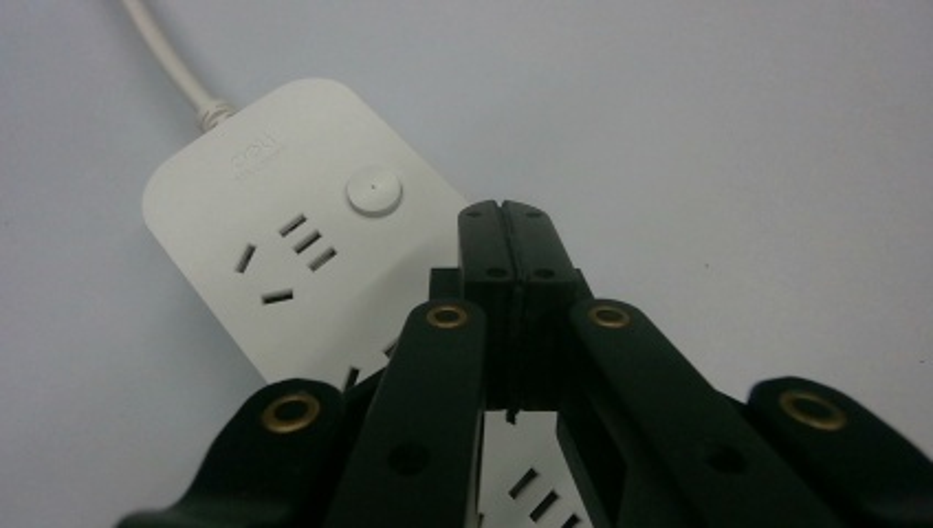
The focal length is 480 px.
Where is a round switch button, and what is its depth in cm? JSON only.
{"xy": [372, 190], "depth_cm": 12.6}
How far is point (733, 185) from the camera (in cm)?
17.2
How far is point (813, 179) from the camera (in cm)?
17.4
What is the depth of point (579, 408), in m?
0.076
